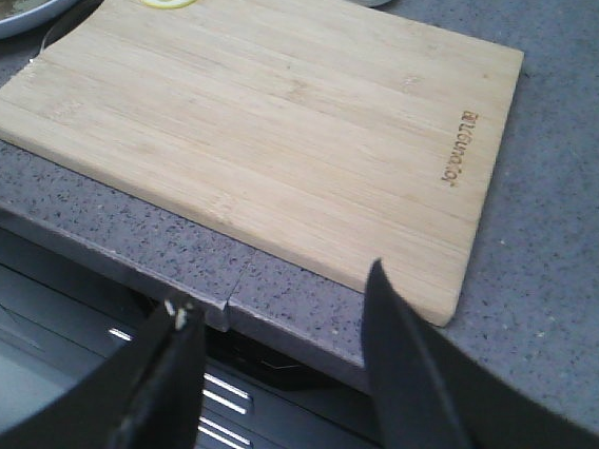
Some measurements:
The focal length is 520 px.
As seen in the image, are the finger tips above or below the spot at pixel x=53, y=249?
In the image, the finger tips are below the spot at pixel x=53, y=249.

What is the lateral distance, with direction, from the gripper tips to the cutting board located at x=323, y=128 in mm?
Seen from the wrist camera, the cutting board located at x=323, y=128 is offset from the fingertips by 31 mm to the right.

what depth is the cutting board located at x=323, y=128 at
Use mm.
Along the camera's viewing axis, the cutting board located at x=323, y=128 is 350 mm out.

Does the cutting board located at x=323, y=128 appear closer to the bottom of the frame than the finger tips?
No.

